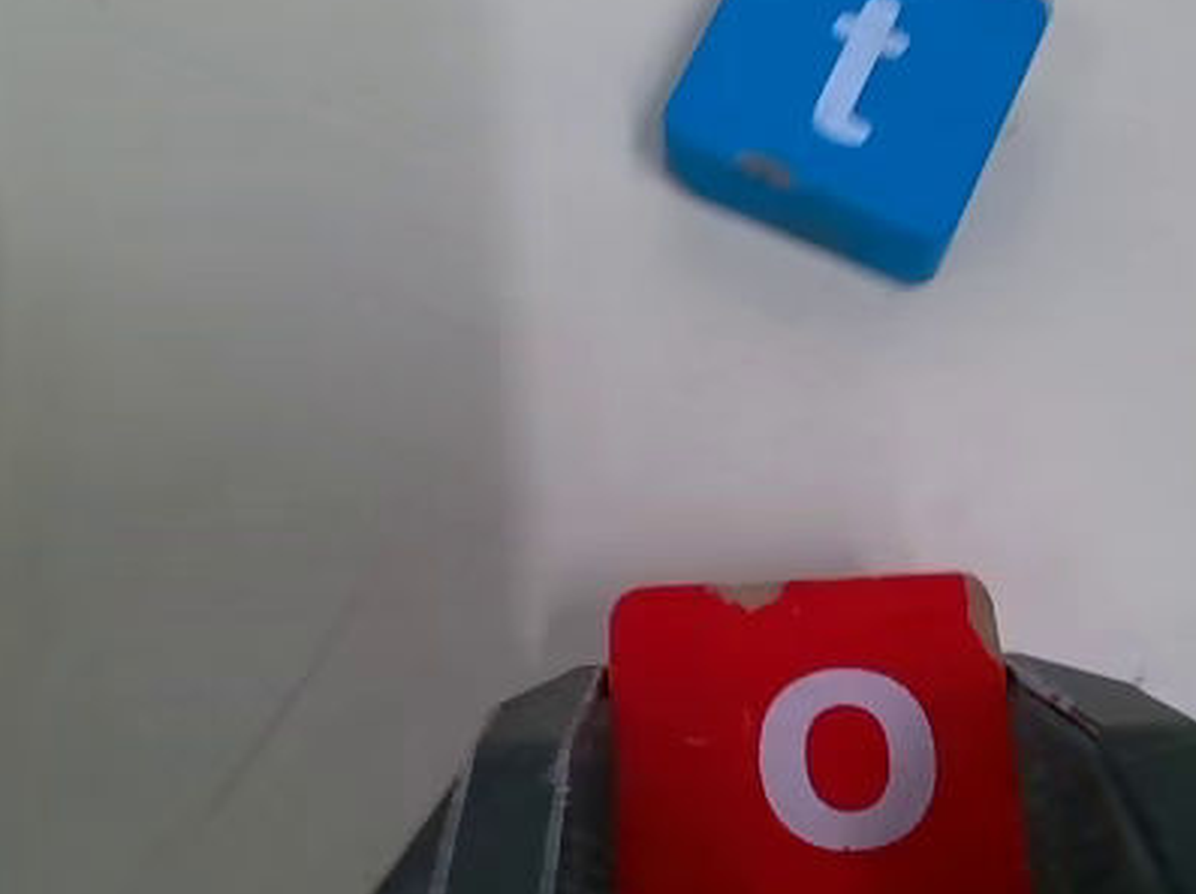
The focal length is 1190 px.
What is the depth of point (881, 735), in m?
0.093
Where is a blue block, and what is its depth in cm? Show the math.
Location: (857, 70)
Opposite edges: (711, 21), (992, 146)
Apparent size = sqrt((992 - 711)^2 + (146 - 21)^2) = 308 px
Real size: about 3.2 cm
Distance from the camera = focal length * real size / apparent size = 1190 * 3.2 / 308 = 12.4 cm
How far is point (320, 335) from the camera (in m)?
0.124
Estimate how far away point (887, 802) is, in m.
0.092
